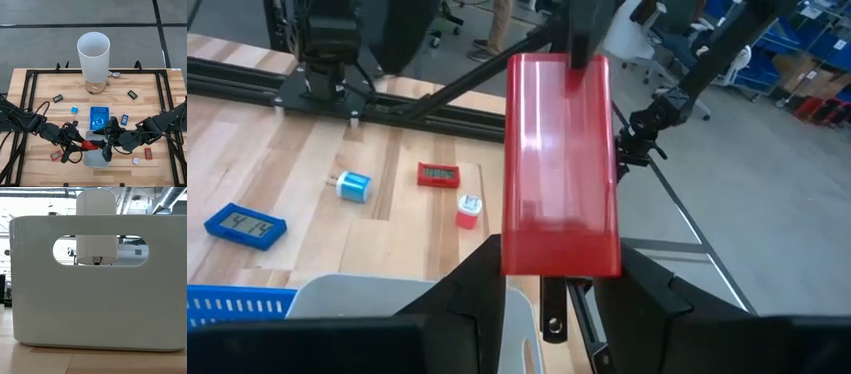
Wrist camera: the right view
> Distance, the red block at (x=561, y=170) to the surface at (x=574, y=220) (inches)? Return JSON.
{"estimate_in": 0.4}
> What is the distance between the camera and the red block at (x=561, y=170) (inches)? Return JSON.
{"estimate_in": 2.9}
> From where the camera stands, is the surface at (x=374, y=82) or the surface at (x=422, y=211) closer? Return JSON.
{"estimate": "surface at (x=422, y=211)"}
> Find the real distance, not the image one, between the surface at (x=385, y=104) and the surface at (x=374, y=82). (Unit: inches) Return JSON.
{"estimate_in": 3.5}
> What distance separates the surface at (x=385, y=104) from the camera (inches)? Return JSON.
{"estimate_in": 24.2}
> How far from the camera would you say the surface at (x=723, y=147) is (inches)? Return JSON.
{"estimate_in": 132.4}
> When you look at this photo, can you tell me which of the two, the surface at (x=727, y=188) or the surface at (x=574, y=220), is positioned farther away from the camera that took it? Return JSON.
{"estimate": "surface at (x=727, y=188)"}
